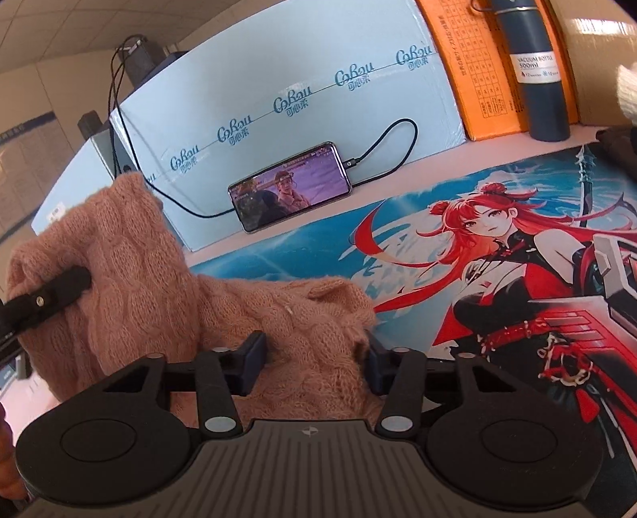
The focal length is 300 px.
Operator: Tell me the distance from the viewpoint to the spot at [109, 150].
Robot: 0.401 m
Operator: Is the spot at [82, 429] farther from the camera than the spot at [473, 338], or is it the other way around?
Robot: The spot at [473, 338]
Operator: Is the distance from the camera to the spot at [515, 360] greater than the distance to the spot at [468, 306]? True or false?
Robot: False
